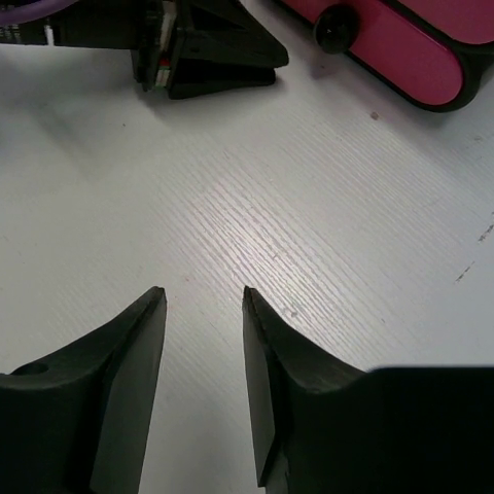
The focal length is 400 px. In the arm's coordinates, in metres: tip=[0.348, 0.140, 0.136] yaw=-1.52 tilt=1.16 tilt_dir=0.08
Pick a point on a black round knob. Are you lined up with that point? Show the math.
Black round knob: pixel (338, 25)
Going straight down, the gripper lands at: (221, 327)
Gap right in the image ≈ 0.080 m
Gap up in the image ≈ 0.196 m
Image right, in the arm's axes = (cos(yaw), sin(yaw)) = (cos(-1.52), sin(-1.52)) = (0.051, -0.999)
Image up, in the arm's axes = (-sin(yaw), cos(yaw)) = (0.999, 0.051)
Move = gap right · image right + gap up · image up = 0.080 · (0.051, -0.999) + 0.196 · (0.999, 0.051) = (0.200, -0.070) m
New position = tip + move = (0.348, 0.140) + (0.200, -0.070) = (0.548, 0.070) m
Distance to move = √(0.200² + (-0.070)²) = 0.212 m
Lined up (within 0.02 m)? 0.212 ≥ 0.02, so no
